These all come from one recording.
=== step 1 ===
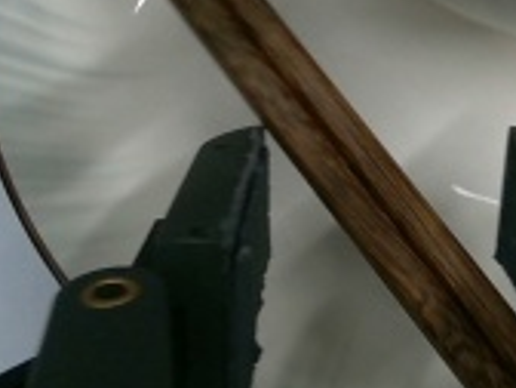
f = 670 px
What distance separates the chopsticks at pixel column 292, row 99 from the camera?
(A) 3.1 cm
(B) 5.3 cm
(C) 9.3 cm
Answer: C
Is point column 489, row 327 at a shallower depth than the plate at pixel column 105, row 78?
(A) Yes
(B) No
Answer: A
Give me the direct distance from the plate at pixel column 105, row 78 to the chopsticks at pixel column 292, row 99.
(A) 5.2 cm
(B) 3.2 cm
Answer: A
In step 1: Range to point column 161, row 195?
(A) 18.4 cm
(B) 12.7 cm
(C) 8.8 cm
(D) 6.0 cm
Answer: B
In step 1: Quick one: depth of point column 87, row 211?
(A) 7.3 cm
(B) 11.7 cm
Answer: B
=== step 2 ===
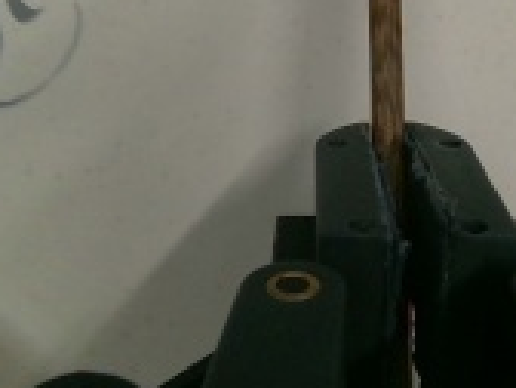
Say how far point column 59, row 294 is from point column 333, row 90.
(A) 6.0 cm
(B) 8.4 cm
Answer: A
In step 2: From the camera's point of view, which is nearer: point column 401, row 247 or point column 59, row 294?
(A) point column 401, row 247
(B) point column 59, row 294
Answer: A
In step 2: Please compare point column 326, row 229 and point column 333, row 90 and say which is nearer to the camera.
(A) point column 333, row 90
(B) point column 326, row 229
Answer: B
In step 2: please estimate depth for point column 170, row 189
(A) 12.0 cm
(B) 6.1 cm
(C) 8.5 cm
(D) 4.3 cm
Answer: A
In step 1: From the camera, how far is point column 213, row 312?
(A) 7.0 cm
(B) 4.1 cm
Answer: A
